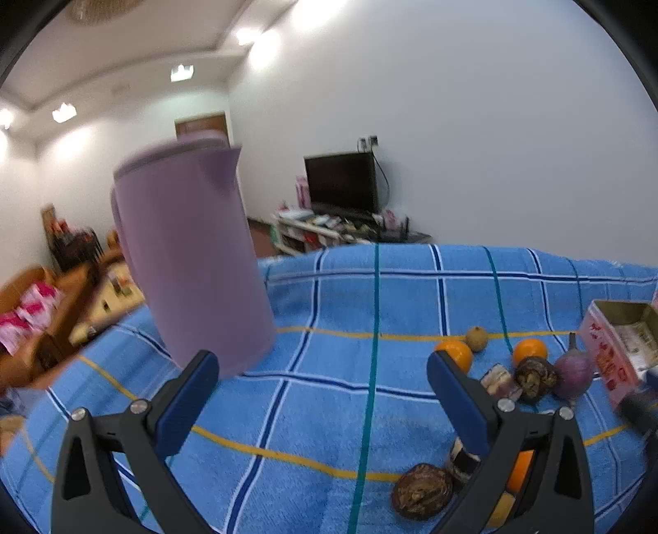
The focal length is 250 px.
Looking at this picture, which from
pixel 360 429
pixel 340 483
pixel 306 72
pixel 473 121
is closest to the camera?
pixel 340 483

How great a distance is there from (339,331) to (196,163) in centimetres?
22.5

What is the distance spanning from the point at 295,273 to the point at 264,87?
3.149 meters

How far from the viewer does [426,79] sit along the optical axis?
1.026 meters

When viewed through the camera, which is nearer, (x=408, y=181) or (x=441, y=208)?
(x=441, y=208)

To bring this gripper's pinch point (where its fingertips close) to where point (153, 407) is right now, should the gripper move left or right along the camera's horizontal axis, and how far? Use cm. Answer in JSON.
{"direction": "left", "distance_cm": 5.5}

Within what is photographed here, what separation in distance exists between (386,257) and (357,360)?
14.4cm

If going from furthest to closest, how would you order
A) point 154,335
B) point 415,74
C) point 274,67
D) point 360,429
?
point 274,67 > point 415,74 > point 154,335 > point 360,429

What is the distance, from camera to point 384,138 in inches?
58.09

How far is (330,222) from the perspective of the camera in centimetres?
188.1

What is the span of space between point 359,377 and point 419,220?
4.996 ft

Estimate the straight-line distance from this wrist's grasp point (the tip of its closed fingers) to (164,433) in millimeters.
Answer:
90

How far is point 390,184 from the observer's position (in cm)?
160.3

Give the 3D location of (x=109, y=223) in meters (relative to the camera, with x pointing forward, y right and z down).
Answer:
(2.535, -2.982, -0.816)

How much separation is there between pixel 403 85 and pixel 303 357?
1.685 meters

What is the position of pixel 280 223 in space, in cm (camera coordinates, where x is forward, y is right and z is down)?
(238.5, -40.4, -56.4)

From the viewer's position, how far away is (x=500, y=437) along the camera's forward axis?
0.157 feet

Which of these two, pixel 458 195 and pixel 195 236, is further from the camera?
pixel 458 195

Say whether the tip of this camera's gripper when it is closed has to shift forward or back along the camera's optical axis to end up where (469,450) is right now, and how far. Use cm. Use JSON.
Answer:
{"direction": "back", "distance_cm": 7.1}

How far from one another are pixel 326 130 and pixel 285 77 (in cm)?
94.9

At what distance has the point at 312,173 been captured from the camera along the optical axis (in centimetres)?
200.5

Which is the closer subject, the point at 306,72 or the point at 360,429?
the point at 360,429

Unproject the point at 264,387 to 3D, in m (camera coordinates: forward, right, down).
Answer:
(0.212, -0.052, 0.097)

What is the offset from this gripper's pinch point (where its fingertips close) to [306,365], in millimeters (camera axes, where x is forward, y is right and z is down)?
(103, -14, 47)

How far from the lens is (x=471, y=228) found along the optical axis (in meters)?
1.245

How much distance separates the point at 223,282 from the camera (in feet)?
0.701

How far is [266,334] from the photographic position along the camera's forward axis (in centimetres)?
26.6
